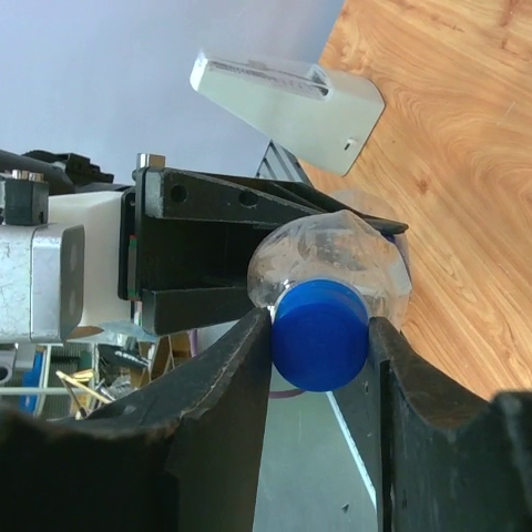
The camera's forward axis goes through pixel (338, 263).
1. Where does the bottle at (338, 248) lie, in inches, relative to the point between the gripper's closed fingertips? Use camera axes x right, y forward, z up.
(0.2, 1.3, 0.9)
